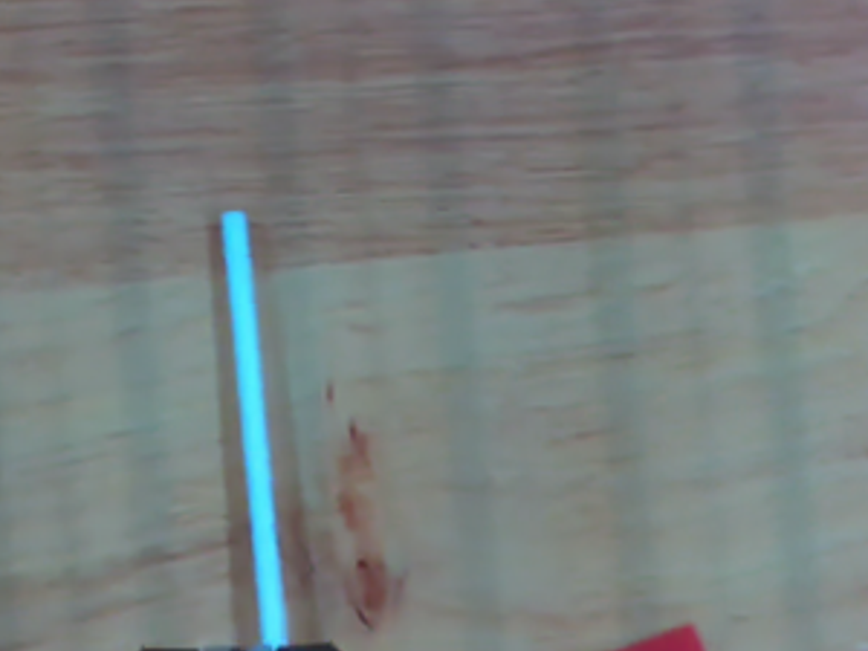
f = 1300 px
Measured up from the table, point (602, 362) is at 0 cm.
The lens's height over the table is 32 cm.
